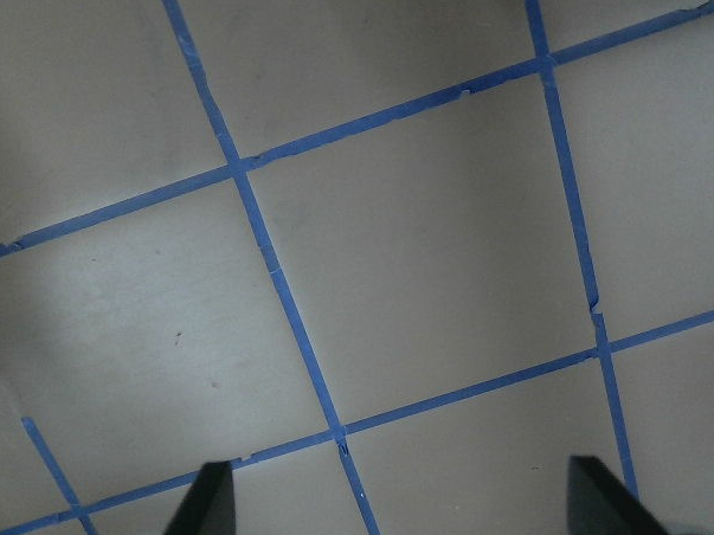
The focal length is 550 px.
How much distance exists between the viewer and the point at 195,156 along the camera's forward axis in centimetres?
40.7

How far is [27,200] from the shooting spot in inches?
16.18

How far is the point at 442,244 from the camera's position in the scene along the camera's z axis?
1.419 feet

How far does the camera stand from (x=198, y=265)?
43.0cm

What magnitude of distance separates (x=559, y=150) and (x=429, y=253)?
124 millimetres

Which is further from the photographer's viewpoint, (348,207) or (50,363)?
(50,363)

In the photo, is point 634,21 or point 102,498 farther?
point 102,498

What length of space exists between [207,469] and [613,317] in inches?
15.90

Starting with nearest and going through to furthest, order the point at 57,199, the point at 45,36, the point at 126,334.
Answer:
the point at 45,36, the point at 57,199, the point at 126,334

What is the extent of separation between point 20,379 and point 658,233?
531mm

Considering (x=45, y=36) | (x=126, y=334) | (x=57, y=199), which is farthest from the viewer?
(x=126, y=334)

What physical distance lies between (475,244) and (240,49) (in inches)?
8.86

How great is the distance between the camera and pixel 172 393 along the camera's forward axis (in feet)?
1.512

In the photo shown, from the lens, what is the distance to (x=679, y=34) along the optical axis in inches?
15.54

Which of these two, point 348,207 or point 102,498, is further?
point 102,498

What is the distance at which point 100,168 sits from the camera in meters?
0.406

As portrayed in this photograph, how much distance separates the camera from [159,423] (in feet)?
1.537

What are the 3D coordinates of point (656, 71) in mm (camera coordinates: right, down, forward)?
(218, -143, 401)

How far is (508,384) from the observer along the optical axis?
0.470 m

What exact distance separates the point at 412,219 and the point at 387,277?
0.050 metres

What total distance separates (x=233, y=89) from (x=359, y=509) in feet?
1.232

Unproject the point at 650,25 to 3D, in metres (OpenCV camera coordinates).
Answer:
(0.209, -0.172, 0.392)

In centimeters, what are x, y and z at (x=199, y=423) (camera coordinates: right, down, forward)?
(-13.5, 13.3, 47.0)
